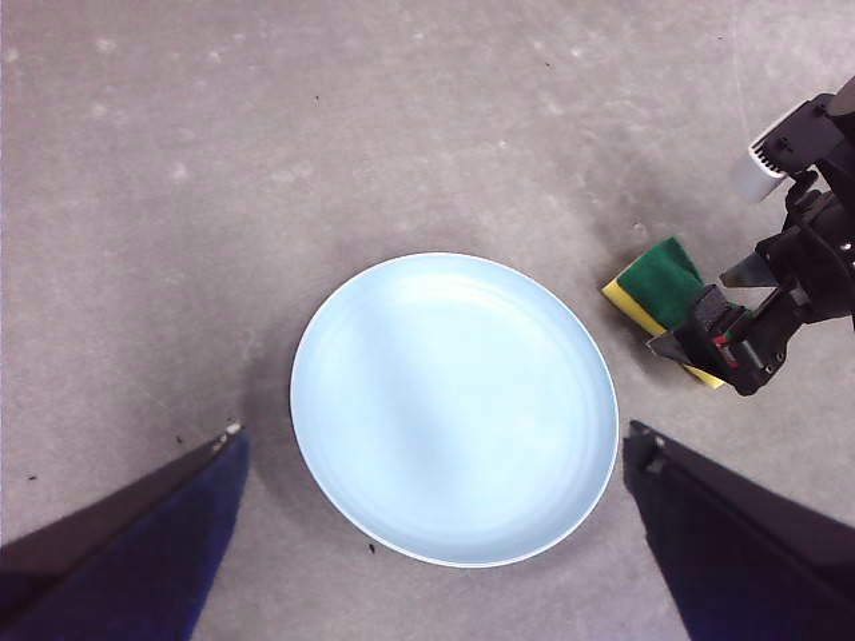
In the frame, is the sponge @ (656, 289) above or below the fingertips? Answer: Above
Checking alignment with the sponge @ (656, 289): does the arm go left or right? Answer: right
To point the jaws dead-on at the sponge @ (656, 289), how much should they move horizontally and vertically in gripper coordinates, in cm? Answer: right: 15.6; down: 6.0
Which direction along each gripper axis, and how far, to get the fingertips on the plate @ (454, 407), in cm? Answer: right: 1.0; down: 11.6; forward: 23.7
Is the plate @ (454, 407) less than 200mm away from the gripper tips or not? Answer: No
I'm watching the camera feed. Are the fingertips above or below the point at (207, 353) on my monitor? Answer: Below
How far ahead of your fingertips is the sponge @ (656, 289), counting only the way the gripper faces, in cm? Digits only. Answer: 31.4
